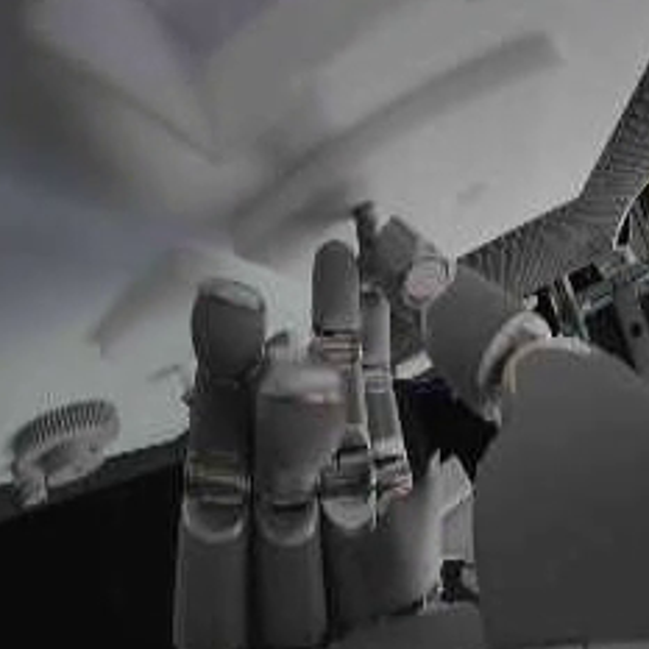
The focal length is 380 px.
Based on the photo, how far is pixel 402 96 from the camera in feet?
0.30

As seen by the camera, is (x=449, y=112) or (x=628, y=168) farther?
(x=628, y=168)

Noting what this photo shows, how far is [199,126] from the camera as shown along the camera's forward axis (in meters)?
0.08

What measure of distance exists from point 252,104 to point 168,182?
0.03 meters

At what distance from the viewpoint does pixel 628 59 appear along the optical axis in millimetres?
95

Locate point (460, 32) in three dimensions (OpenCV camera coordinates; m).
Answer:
(0.028, -0.057, 0.077)

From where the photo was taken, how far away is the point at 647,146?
17.4cm

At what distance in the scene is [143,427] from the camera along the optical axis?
266 millimetres

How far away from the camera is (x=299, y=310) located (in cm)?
20.0

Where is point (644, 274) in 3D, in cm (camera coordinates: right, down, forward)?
(91.4, -15.5, 81.9)

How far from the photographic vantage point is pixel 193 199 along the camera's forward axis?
0.10 meters

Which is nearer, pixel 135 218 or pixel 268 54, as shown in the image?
pixel 268 54

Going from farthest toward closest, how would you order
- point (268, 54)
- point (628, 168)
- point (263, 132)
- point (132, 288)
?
point (628, 168) → point (132, 288) → point (263, 132) → point (268, 54)

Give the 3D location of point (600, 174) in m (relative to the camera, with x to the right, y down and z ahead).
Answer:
(0.175, -0.089, 0.197)

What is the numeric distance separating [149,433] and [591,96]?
1.083 ft

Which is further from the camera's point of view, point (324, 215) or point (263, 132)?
point (324, 215)

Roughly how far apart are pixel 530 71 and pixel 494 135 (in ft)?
0.09

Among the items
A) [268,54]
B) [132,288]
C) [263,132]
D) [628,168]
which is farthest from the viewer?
[628,168]

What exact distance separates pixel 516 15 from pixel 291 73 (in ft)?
0.18

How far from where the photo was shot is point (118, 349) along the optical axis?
14.9cm

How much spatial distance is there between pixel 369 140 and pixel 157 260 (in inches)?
2.78

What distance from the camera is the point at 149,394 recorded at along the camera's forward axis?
8.46 inches

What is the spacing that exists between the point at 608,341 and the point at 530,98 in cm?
113.6
